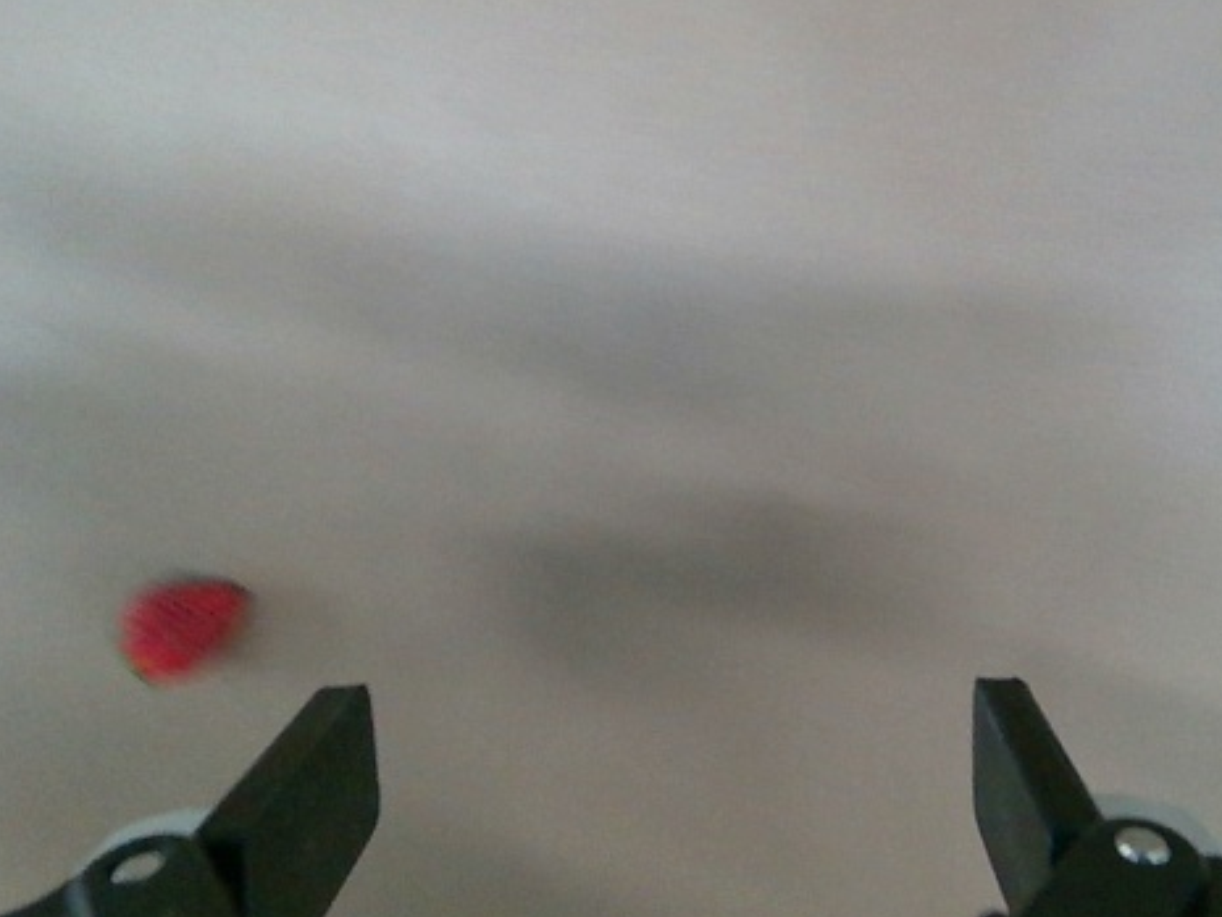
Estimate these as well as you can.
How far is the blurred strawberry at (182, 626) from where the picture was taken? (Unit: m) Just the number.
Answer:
0.337
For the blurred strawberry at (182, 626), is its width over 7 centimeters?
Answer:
No
